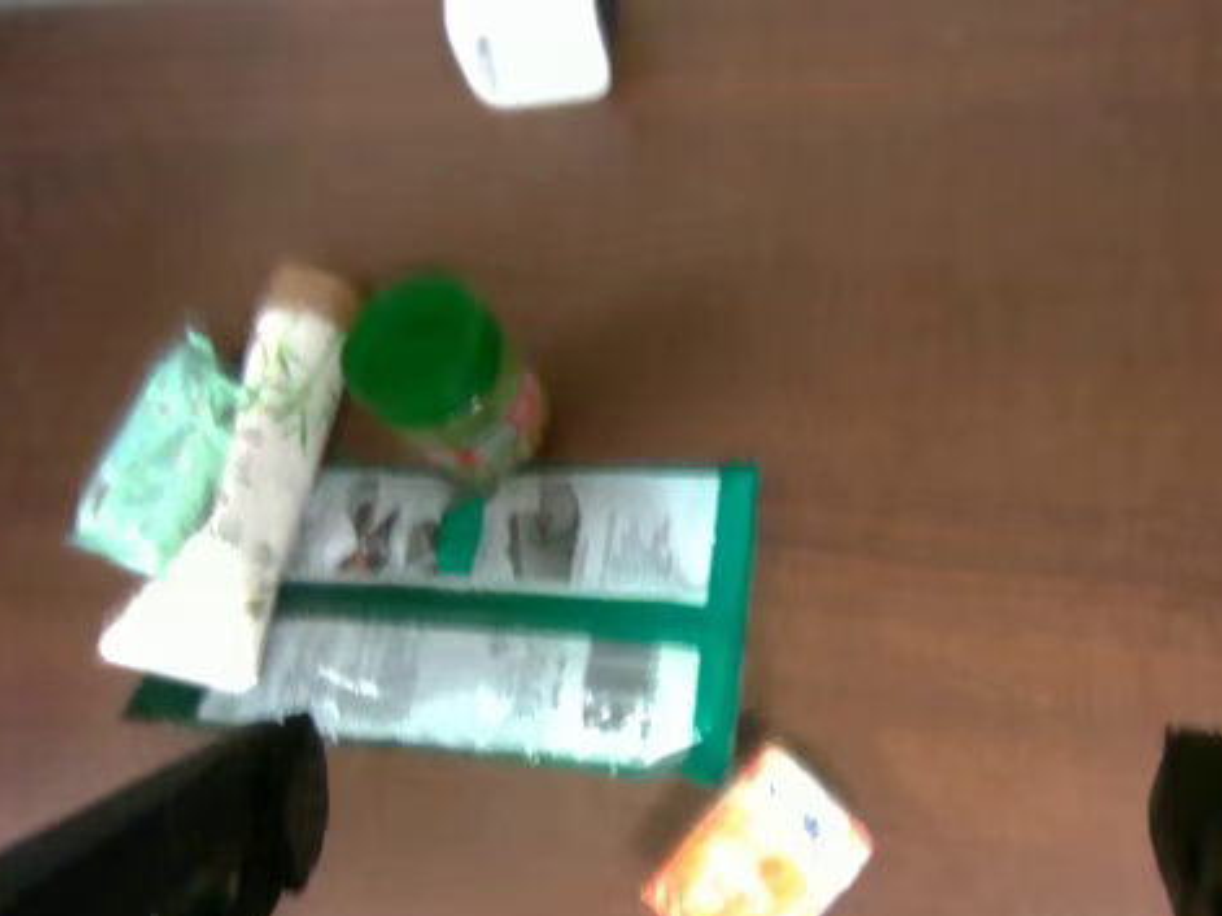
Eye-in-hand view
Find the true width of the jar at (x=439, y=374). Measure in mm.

Around 59 millimeters, I'd say.

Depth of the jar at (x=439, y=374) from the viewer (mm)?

Its depth is about 343 millimeters.

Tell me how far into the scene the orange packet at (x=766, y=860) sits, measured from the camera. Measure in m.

Somewhere near 0.304 meters.

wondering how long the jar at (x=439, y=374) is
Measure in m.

It measures roughly 0.097 meters.

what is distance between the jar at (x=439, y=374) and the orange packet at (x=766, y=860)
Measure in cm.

Just about 22.6 centimeters.

